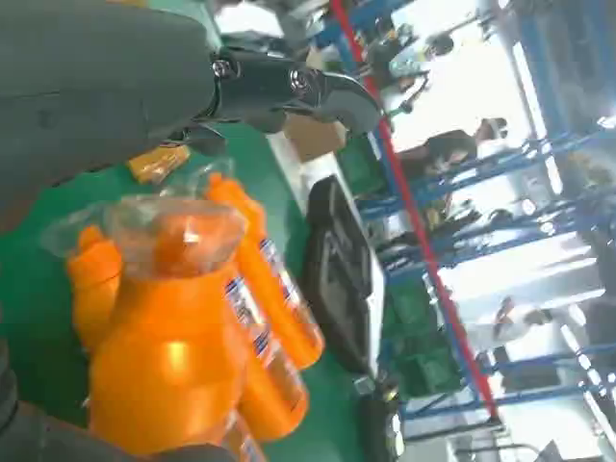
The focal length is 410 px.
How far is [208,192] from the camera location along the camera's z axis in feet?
1.706

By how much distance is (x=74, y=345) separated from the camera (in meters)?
0.307

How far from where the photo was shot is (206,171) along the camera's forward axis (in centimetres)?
53.5

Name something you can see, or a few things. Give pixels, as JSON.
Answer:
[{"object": "held bottle", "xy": [174, 327]}]

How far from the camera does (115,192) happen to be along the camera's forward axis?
403 millimetres

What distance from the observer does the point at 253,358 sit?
1.362 ft

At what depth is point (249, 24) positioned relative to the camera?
3.247 feet

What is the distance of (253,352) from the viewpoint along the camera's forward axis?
418 millimetres
